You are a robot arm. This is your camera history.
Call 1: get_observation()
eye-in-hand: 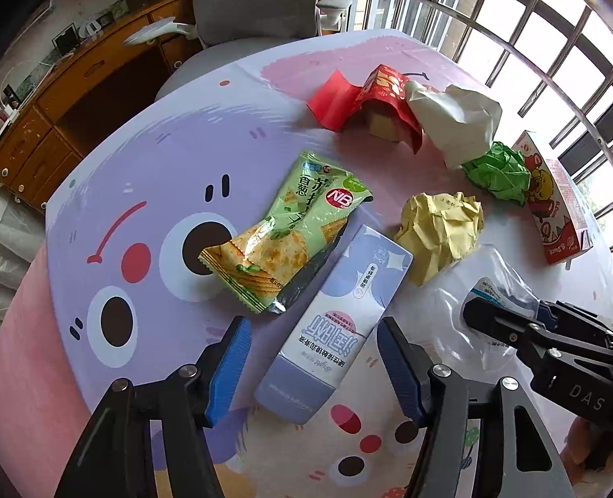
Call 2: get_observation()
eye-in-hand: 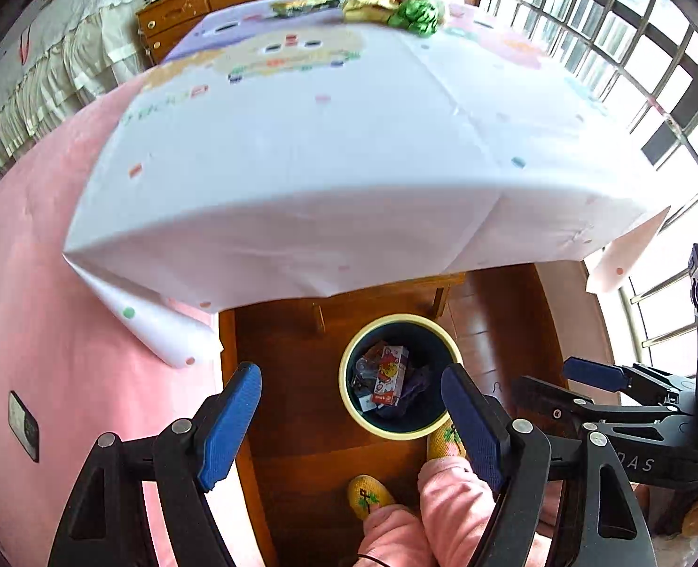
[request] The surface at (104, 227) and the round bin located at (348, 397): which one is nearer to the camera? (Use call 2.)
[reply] surface at (104, 227)
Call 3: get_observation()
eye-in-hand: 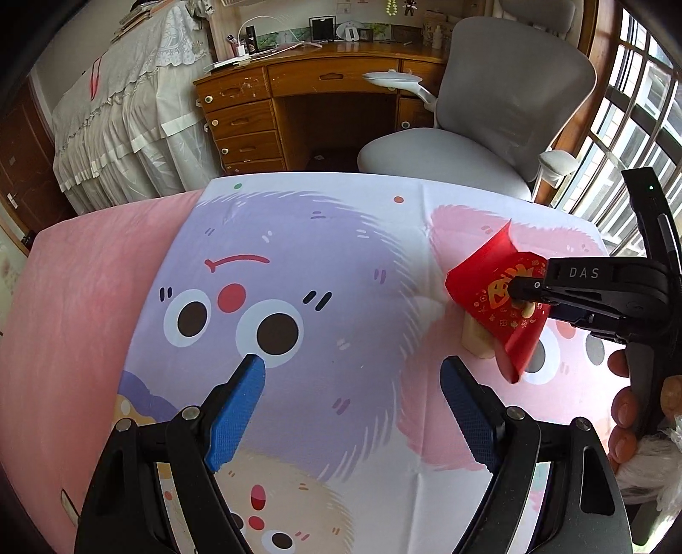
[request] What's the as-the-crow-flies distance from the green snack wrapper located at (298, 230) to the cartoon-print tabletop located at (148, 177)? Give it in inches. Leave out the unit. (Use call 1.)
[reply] 6.6
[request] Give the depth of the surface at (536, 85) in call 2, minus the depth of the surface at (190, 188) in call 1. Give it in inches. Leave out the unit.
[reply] 1.7
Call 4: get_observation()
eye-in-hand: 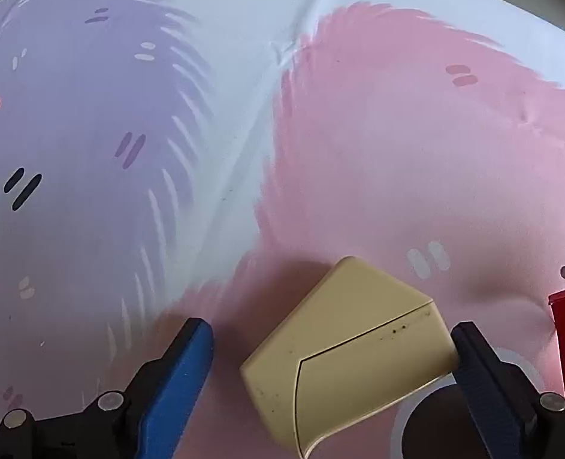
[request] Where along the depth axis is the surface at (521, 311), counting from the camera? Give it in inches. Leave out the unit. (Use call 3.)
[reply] 6.8
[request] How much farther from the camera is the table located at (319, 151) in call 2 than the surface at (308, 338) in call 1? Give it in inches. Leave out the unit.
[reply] 2.1
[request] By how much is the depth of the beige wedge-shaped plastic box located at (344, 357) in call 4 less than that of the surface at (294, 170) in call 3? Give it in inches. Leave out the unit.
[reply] 44.1
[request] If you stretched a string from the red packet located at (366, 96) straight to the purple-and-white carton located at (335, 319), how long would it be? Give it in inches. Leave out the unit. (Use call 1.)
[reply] 6.8
